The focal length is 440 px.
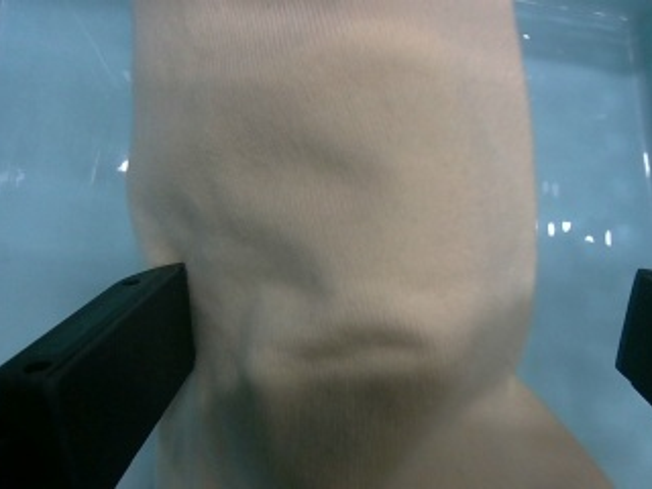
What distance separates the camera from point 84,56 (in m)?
0.125

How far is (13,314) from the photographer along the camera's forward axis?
111mm

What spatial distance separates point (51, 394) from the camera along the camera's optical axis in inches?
2.16

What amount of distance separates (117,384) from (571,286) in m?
0.114

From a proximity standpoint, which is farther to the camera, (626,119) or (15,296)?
(626,119)

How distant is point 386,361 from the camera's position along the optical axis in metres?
0.063

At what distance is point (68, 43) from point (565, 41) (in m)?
0.148

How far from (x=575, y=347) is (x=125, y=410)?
0.111 m

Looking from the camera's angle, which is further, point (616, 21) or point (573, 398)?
point (616, 21)

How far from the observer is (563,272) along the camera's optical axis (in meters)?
0.121

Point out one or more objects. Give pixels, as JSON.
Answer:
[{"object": "cream knitted cloth", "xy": [337, 227]}]

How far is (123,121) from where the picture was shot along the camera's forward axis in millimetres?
123

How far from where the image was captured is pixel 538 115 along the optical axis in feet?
0.430

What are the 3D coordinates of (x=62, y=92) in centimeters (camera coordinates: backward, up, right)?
(-12.3, 4.1, -7.0)

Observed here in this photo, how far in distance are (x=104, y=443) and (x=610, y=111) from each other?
0.156m

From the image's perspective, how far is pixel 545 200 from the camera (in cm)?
12.5

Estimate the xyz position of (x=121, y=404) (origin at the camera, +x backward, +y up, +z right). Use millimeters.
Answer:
(-67, -24, -30)
